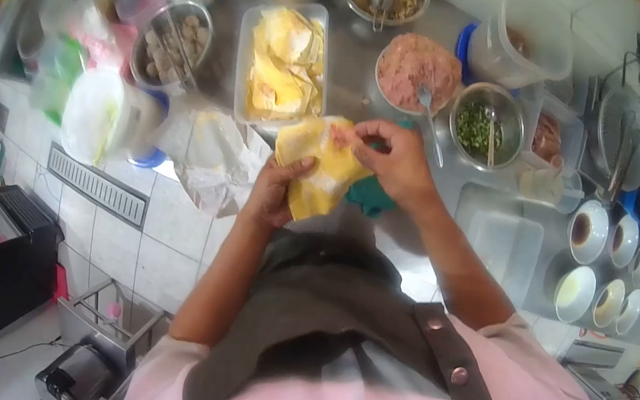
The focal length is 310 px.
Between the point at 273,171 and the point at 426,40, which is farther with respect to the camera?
the point at 426,40

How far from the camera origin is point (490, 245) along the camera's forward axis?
1.914 ft

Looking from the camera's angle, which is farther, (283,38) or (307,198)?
(283,38)

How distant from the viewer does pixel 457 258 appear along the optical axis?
13.97 inches

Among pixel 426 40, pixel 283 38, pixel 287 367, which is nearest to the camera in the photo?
pixel 287 367

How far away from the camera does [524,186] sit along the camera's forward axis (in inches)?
22.70

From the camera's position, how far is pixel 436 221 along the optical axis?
349mm

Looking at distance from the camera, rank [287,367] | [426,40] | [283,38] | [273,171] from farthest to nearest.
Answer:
[283,38] → [426,40] → [273,171] → [287,367]

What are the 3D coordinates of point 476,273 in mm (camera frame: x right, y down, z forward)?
(202, 97, 353)

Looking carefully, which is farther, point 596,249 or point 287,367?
point 596,249

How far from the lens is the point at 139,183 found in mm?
1602

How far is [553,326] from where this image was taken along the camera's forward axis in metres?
1.439

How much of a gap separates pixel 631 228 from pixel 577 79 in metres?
0.502

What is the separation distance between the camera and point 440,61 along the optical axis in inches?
17.74

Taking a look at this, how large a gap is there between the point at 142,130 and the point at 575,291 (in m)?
1.066

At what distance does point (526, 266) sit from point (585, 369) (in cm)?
244.8

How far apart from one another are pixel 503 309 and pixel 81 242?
2.402 m

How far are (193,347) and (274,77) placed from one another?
46.2 centimetres

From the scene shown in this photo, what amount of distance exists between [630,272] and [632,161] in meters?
0.447

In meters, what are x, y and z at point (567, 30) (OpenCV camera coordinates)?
(0.489, -0.351, 0.392)

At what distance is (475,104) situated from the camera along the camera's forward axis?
1.866ft

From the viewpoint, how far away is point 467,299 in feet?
1.167

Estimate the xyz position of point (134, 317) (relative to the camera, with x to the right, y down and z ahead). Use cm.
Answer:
(-136.2, 83.3, 179.2)
